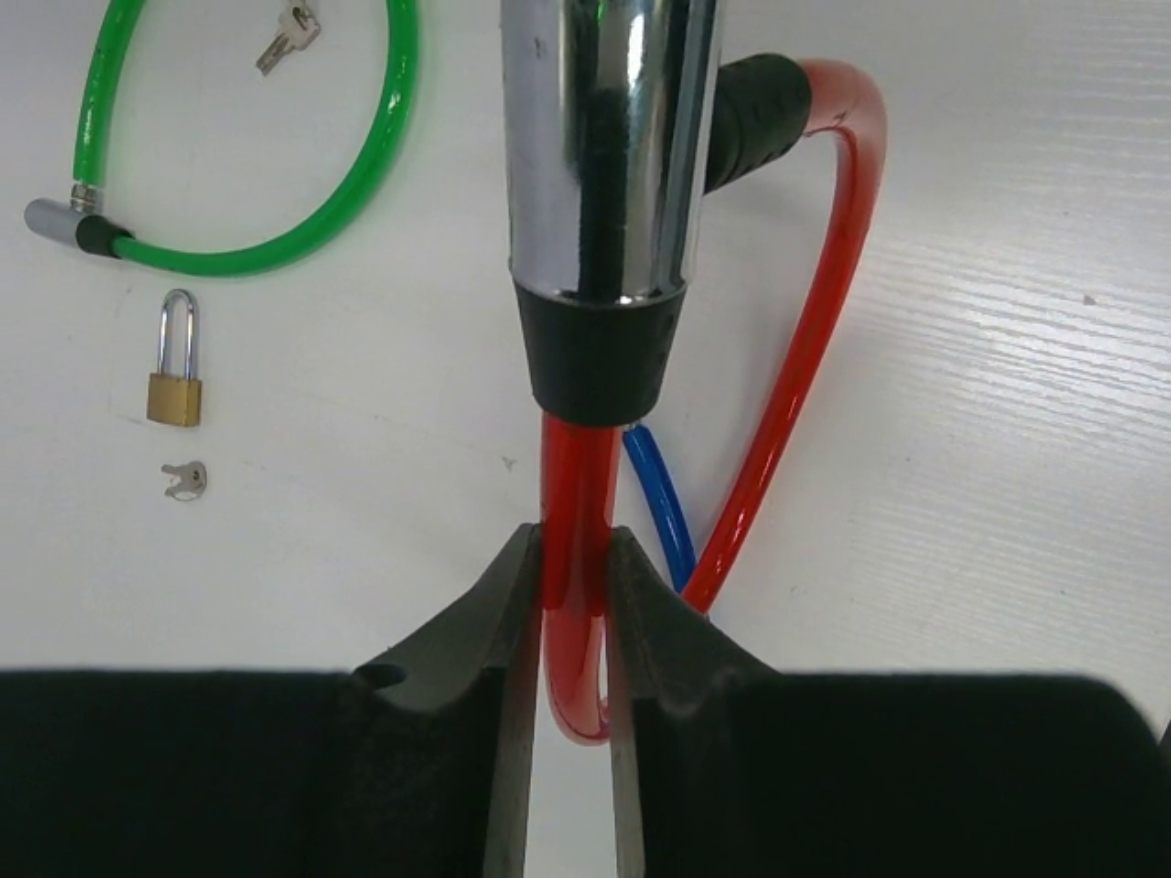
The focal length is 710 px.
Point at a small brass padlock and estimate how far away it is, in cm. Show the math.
Position in the image: (172, 397)
Edge pixels: (173, 291), (173, 425)
Size in the image = 425 − 291 = 134 px
Actual size ≈ 7.3 cm
Depth = focal length × actual size ÷ size in the image = 710 × 7.3 ÷ 134 = 38.7 cm
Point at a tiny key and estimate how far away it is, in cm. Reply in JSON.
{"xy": [299, 32], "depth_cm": 33.2}
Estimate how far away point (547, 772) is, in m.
0.339
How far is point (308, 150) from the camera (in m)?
0.343
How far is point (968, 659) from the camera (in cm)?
26.5
